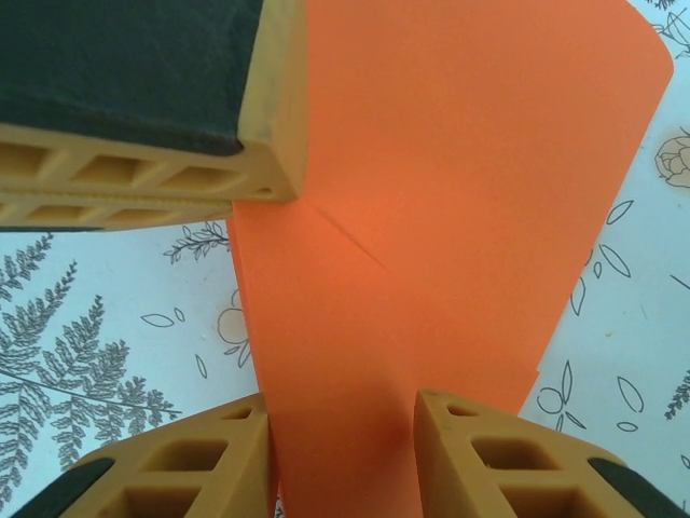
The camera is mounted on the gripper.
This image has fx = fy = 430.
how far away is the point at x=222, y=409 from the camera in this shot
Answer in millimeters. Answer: 82
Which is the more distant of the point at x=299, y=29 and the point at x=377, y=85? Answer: point at x=377, y=85
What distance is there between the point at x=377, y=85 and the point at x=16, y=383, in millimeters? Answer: 129
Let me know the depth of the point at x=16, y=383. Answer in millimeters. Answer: 117
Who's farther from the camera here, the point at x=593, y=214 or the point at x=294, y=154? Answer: point at x=593, y=214
